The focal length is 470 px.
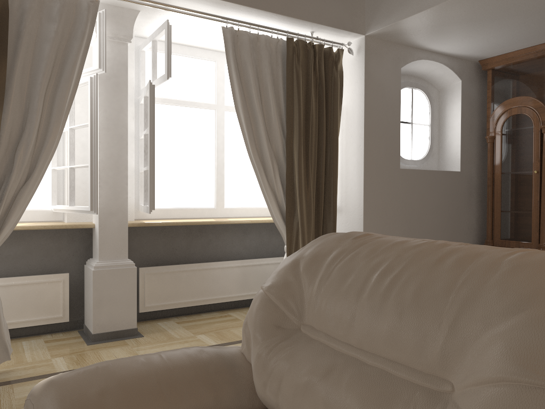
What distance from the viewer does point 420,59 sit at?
4141 millimetres

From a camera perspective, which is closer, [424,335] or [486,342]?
[486,342]

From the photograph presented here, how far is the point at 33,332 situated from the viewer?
11.1ft

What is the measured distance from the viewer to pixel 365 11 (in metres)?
3.79

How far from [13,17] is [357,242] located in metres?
2.47

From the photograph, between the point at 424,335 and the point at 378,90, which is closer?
the point at 424,335

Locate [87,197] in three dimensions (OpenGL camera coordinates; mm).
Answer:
(-1396, 50, -3564)

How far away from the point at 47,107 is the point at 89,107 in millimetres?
304

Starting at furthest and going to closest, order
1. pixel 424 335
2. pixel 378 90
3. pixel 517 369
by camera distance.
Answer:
1. pixel 378 90
2. pixel 424 335
3. pixel 517 369

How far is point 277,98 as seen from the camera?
358 cm

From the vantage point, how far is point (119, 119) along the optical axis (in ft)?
10.9

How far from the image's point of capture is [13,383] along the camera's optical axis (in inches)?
98.8

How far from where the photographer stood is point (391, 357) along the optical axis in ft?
3.14

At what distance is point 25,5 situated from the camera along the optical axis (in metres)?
2.68

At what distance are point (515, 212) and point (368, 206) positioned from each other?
145 cm

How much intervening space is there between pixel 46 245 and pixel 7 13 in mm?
1598

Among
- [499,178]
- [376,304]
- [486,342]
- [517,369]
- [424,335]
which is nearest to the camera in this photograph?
[517,369]

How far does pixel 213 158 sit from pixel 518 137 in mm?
2733

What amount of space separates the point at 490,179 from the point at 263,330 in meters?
3.82

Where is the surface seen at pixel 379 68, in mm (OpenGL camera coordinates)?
(884, 1116, -3889)

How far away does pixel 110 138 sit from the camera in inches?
130

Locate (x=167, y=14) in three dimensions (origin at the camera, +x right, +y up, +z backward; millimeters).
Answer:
(-751, 1360, -3374)

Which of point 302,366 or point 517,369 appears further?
point 302,366
